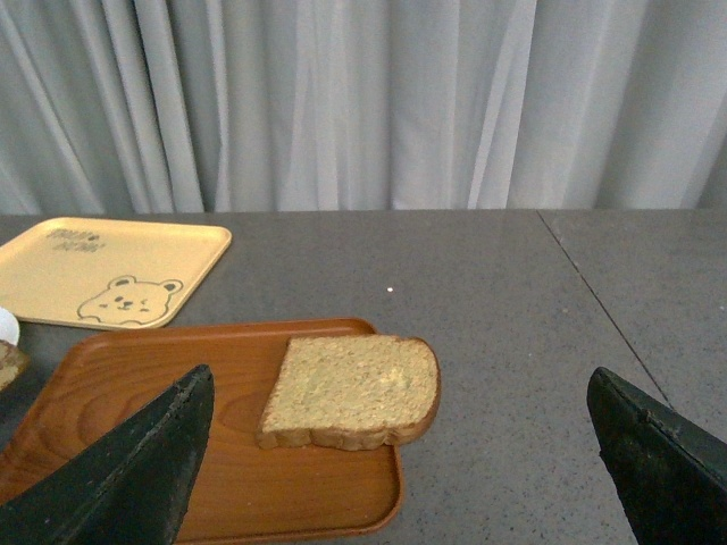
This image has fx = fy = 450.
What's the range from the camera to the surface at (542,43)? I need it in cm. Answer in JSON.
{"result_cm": 57.0}

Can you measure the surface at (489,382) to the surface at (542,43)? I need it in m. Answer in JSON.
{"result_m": 0.438}

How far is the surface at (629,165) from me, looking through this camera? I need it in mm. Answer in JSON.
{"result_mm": 686}

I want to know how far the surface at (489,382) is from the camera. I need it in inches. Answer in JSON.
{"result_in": 16.4}

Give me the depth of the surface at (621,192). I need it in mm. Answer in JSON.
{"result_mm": 709}

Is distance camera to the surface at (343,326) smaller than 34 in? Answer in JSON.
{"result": true}

